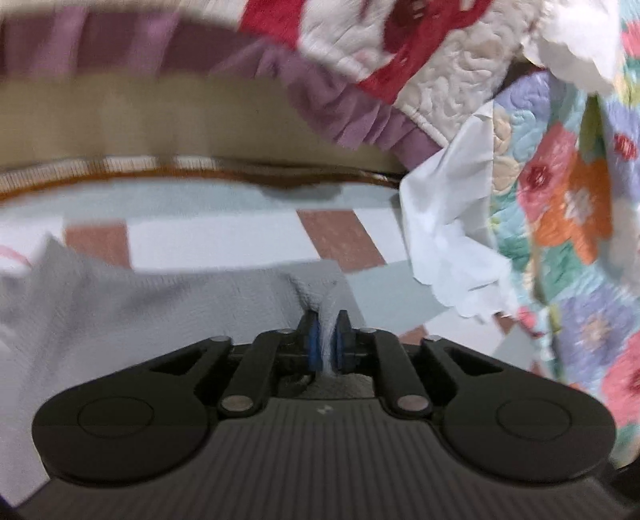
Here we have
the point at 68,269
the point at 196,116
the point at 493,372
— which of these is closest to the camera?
the point at 493,372

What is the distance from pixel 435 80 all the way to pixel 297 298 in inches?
9.89

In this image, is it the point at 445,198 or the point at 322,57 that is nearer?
the point at 322,57

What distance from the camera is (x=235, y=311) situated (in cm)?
14.9

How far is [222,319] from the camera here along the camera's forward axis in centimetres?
14.3

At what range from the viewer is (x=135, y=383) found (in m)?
0.06

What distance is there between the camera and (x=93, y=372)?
95 millimetres

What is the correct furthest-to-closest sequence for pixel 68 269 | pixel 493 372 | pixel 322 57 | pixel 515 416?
pixel 322 57
pixel 68 269
pixel 493 372
pixel 515 416

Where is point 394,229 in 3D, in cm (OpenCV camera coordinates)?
(7.5, -2.3, 31.0)

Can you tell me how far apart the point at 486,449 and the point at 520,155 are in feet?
1.11

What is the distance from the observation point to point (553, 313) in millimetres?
337

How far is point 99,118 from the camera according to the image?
0.14 m

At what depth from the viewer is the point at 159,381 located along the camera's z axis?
66mm

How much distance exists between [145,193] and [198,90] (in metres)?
0.08

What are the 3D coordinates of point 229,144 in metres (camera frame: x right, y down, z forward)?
(-0.077, -0.087, 0.227)

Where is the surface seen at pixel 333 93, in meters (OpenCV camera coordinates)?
(0.006, -0.093, 0.160)

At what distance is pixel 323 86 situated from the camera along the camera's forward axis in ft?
0.50

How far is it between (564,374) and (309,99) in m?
0.47

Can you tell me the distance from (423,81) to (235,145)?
0.19 meters

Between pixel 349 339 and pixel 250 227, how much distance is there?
13.8 centimetres

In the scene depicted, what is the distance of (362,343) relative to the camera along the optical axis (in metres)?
0.10

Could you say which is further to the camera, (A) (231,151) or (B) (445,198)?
(B) (445,198)

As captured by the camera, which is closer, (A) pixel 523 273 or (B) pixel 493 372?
(B) pixel 493 372
